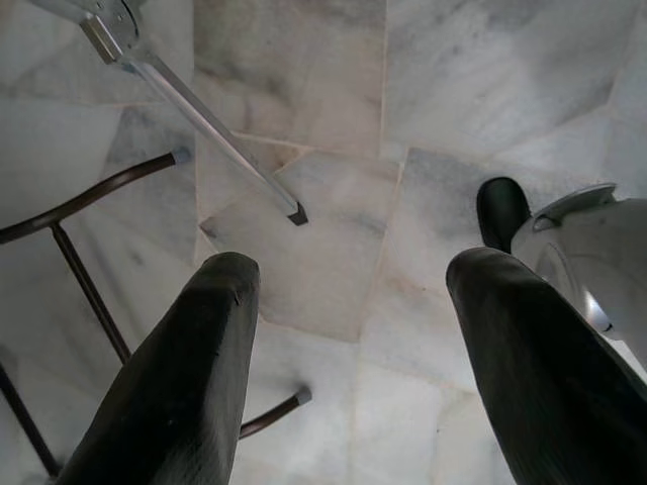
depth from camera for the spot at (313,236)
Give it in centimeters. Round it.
65 cm.

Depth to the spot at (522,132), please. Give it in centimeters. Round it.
56 cm.

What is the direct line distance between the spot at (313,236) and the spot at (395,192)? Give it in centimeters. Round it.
14 cm.

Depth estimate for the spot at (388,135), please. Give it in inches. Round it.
23 in.

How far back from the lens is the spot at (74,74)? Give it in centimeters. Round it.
72 cm.

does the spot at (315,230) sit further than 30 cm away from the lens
Yes.

